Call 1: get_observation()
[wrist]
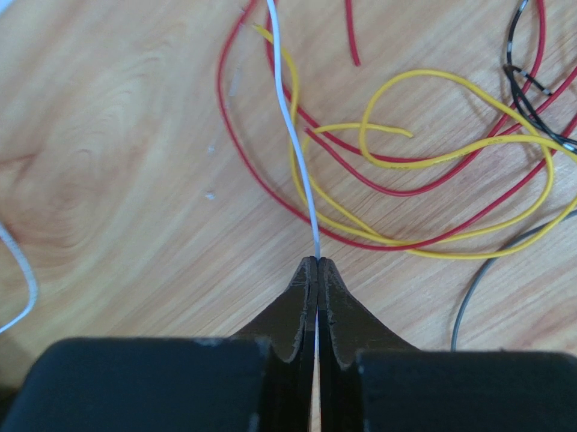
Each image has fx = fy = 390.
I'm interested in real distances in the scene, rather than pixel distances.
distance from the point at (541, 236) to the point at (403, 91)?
About 74 mm

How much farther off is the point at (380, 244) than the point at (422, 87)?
About 22 mm

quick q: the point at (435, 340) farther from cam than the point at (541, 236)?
Yes

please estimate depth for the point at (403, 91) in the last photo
About 138 mm

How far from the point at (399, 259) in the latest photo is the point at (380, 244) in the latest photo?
About 10 mm

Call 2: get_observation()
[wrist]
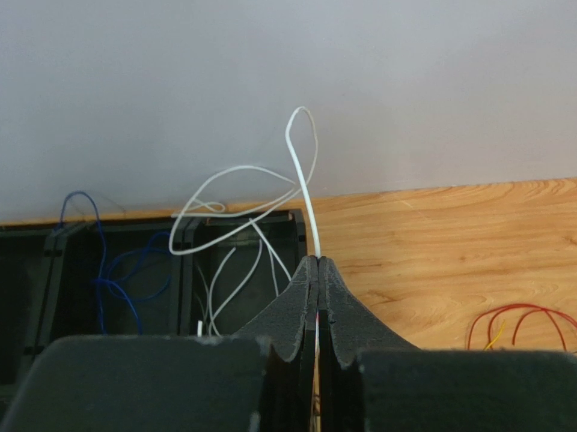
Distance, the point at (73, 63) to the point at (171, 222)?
About 201 mm

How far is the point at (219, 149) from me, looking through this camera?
About 379 mm

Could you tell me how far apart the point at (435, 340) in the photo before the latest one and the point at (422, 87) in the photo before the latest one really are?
About 107 mm

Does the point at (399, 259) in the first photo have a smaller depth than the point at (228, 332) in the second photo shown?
Yes

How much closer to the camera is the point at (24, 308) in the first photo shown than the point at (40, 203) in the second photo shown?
250 mm

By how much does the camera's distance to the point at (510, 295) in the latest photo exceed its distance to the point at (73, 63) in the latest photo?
About 174 mm

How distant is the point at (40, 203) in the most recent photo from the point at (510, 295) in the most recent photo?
About 550 mm

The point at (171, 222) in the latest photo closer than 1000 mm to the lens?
Yes

